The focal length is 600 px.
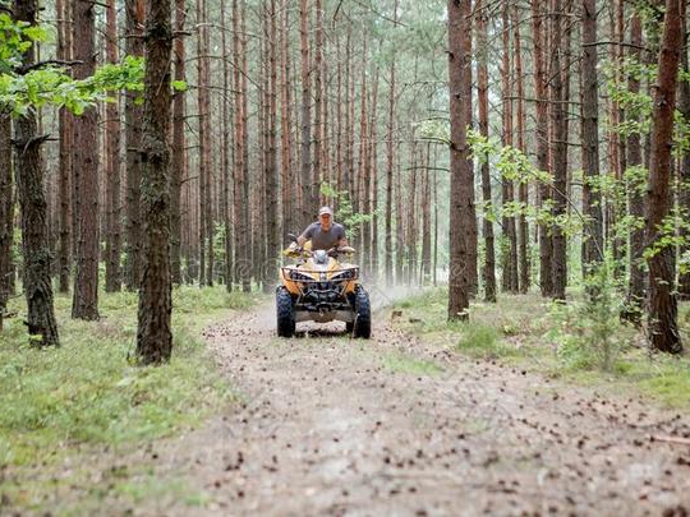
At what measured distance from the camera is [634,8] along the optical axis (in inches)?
465

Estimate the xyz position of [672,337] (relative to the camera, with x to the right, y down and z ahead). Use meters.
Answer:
(4.56, 1.10, 8.46)

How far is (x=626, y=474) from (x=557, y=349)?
15.4ft

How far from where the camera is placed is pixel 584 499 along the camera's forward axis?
3.85m

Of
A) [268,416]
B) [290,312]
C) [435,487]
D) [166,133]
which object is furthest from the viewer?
[290,312]

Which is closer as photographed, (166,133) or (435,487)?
(435,487)

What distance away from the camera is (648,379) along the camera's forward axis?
722 cm

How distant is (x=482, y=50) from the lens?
16277mm

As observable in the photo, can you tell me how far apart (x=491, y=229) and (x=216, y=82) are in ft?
77.6

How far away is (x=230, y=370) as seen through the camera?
26.0 ft

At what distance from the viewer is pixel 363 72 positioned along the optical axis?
31.8m

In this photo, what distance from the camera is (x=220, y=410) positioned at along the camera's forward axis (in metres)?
6.02

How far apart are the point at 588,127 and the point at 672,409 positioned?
292 inches

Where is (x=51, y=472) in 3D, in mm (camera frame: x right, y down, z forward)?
(-2184, 1599, 4443)

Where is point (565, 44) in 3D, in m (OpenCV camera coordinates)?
(6.95, -6.77, 19.14)

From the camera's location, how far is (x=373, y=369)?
305 inches

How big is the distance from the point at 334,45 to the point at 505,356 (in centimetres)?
2677

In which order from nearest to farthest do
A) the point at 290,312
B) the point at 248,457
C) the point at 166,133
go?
the point at 248,457
the point at 166,133
the point at 290,312

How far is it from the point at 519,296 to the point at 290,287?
1023 centimetres

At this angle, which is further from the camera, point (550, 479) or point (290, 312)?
point (290, 312)

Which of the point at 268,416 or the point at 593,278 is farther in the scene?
the point at 593,278

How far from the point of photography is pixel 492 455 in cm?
465

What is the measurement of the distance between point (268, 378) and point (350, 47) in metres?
29.1
